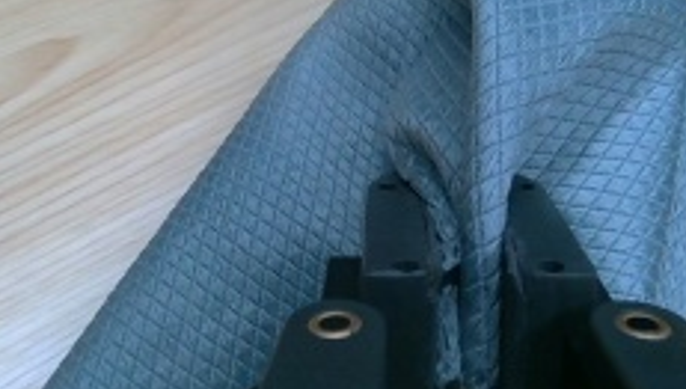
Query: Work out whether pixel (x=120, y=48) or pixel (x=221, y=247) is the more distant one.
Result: pixel (x=120, y=48)
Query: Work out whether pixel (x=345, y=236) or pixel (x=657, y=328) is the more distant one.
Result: pixel (x=345, y=236)
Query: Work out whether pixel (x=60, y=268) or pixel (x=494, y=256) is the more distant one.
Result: pixel (x=60, y=268)
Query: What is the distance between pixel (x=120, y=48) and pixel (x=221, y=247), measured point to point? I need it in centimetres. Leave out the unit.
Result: 9.3
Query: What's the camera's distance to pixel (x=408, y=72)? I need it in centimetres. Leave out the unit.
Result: 11.9
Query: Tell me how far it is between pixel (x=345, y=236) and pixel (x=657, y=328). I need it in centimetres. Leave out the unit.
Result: 5.5
